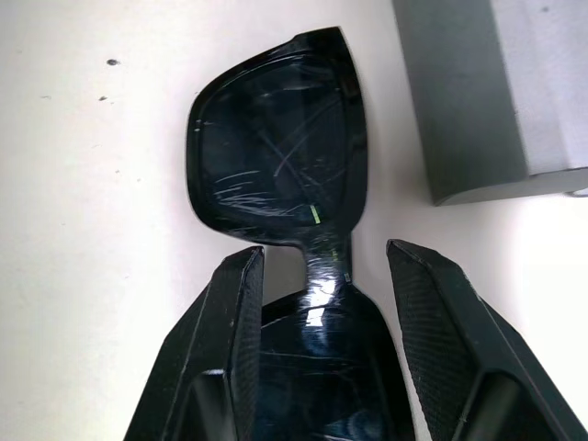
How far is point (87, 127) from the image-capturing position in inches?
4.64

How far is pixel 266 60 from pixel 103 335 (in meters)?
0.096

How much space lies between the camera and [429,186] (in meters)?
0.125

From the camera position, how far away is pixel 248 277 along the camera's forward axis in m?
0.076

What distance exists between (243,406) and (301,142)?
0.068 m

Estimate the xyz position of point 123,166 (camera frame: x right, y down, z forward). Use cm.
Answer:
(-5.4, -1.7, 11.8)

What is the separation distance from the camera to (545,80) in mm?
85

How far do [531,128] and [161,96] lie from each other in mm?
111

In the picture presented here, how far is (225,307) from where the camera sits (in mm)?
66

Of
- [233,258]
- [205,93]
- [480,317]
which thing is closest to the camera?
[480,317]

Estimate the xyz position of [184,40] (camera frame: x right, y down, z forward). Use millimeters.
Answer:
(-37, -64, 129)

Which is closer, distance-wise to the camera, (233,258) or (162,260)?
(233,258)

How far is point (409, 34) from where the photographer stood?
0.429 feet

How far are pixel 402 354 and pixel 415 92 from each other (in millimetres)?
90

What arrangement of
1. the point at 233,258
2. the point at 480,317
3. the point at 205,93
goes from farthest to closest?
1. the point at 205,93
2. the point at 233,258
3. the point at 480,317

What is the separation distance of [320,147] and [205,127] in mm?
34

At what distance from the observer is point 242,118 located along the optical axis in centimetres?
10.6

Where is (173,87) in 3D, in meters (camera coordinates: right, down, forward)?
(-0.040, -0.046, 0.126)

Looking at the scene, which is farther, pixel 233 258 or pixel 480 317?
pixel 233 258

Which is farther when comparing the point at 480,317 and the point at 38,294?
the point at 38,294

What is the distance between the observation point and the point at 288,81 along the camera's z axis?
106 mm

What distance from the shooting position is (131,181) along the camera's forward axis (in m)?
0.117

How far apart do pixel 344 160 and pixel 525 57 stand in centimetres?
4.9
